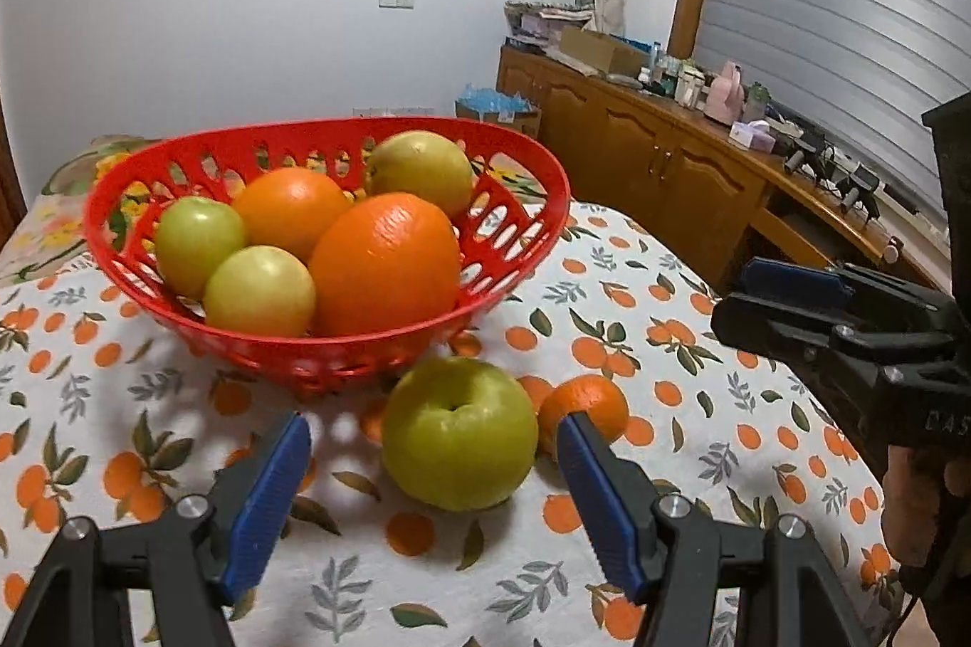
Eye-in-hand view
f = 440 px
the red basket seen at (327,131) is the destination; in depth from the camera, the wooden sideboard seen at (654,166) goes closer
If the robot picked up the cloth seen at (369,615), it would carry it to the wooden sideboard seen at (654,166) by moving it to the right in the frame.
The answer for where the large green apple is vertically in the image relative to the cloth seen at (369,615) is up.
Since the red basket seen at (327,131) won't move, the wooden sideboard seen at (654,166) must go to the left in the image to meet it.
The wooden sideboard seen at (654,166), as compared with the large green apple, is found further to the right in the image.
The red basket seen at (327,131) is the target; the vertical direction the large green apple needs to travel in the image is up.
